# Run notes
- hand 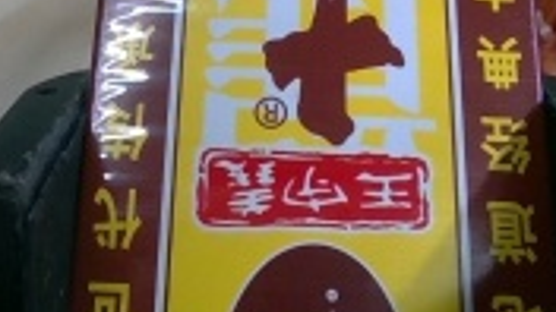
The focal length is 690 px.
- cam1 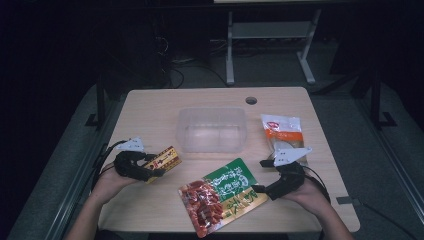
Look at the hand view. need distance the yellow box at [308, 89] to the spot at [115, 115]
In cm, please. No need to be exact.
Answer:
2 cm
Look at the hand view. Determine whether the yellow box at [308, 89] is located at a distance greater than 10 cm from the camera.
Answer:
nope
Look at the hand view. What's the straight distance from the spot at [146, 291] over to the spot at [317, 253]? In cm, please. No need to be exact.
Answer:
2 cm
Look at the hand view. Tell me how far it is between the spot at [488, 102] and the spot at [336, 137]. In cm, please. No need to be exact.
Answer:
2 cm
